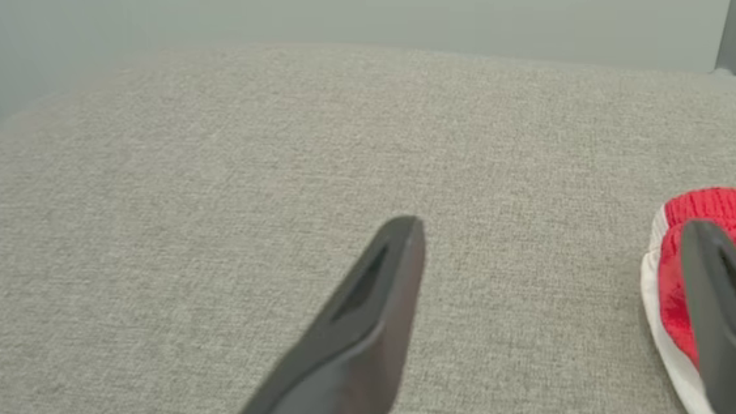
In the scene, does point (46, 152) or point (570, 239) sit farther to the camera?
point (46, 152)

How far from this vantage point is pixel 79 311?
270 mm

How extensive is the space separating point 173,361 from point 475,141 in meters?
0.173

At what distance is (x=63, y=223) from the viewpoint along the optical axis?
1.042 feet

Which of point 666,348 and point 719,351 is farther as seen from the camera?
point 666,348

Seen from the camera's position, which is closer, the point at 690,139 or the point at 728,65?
the point at 690,139

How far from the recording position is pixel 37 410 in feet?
0.772

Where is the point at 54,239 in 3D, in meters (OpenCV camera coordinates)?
(-0.129, 0.014, 0.309)

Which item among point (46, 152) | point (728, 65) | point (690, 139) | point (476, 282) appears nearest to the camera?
point (476, 282)

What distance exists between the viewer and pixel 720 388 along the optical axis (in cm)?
7.9

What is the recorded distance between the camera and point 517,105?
0.363m

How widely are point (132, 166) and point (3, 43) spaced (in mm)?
699

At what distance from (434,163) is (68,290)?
6.27 inches

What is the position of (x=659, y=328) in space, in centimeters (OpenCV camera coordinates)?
(10.2, 4.4, 21.1)

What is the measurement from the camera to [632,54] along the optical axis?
70.1cm

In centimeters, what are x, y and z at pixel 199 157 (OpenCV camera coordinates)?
(-8.1, -2.5, 34.8)

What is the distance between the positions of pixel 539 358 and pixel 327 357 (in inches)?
6.06

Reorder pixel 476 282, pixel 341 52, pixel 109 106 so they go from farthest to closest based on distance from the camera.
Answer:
pixel 341 52, pixel 109 106, pixel 476 282

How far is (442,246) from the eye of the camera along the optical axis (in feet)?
0.876

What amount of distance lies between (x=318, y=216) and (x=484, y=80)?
0.537 ft

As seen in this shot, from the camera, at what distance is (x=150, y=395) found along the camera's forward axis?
0.233 meters

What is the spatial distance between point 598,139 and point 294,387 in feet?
0.930

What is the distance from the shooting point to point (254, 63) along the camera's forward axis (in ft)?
1.485
